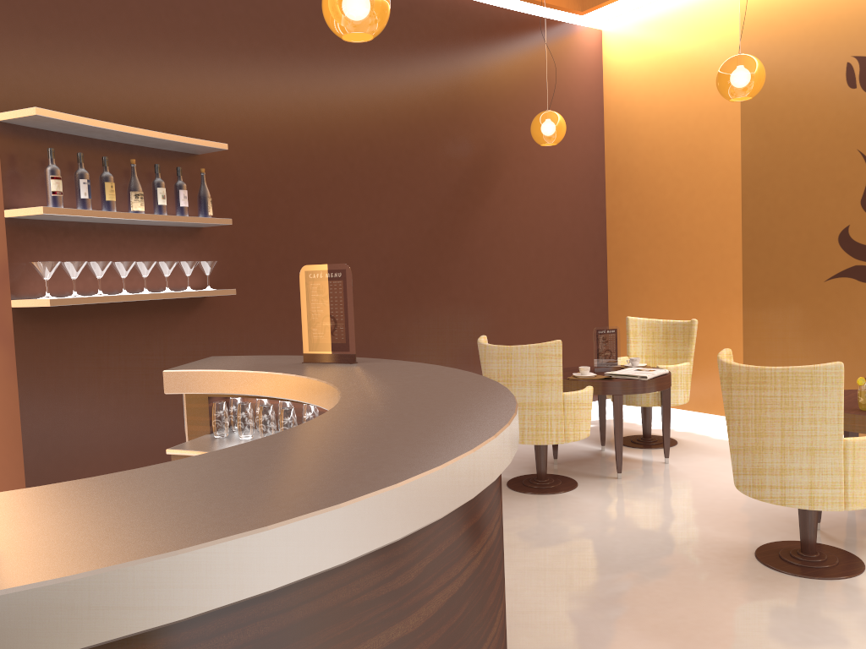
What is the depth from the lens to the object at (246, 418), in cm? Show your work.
Opposite edges: (245, 401), (245, 439)
Actual size across the line of sight ≈ 15.2 cm
Apparent size = 439 - 401 = 38 px
Focal length ≈ 750 px
Distance = focal length · actual size / apparent size = 750 · 15.2 / 38 = 300.0 cm
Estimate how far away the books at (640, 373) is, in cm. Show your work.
Opposite edges: (607, 372), (663, 374)
Actual size across the line of sight ≈ 40.0 cm
Apparent size = √((663 - 607)² + (374 - 372)²) = 56 px
Distance = focal length · actual size / apparent size = 750 · 40.0 / 56 = 535.7 cm
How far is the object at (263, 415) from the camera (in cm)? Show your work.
Opposite edges: (264, 399), (264, 436)
Actual size across the line of sight ≈ 15.5 cm
Apparent size = 436 - 399 = 37 px
Distance = focal length · actual size / apparent size = 750 · 15.5 / 37 = 314.2 cm
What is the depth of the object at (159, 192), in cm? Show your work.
Opposite edges: (157, 163), (159, 214)
Actual size across the line of sight ≈ 28.6 cm
Apparent size = √((159 - 157)² + (214 - 163)²) = 51 px
Distance = focal length · actual size / apparent size = 750 · 28.6 / 51 = 420.6 cm
